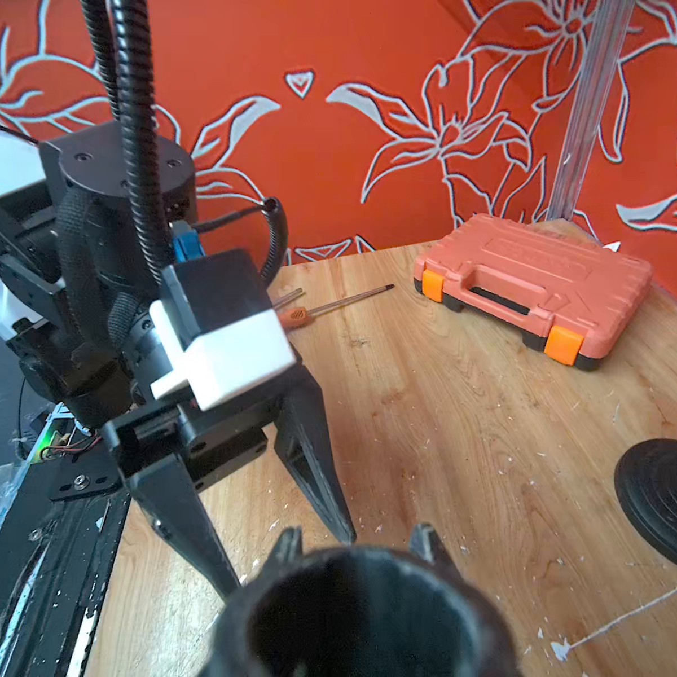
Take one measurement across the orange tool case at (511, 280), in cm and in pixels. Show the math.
Physical size: about 26.8 cm
Edges: (427, 251), (629, 320)
Size in pixels = sqrt((629 - 427)^2 + (320 - 251)^2) = 213 px
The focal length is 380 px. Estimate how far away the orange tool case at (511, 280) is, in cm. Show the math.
Distance from the camera = focal length * physical size / size in pixels = 380 * 26.8 / 213 = 47.8 cm
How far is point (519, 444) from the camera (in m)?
0.391
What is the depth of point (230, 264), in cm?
13.6
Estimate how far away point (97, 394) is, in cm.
41.0
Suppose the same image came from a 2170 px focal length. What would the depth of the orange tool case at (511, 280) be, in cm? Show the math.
Distance from the camera = focal length * physical size / size in pixels = 2170 * 26.8 / 213 = 273.0 cm
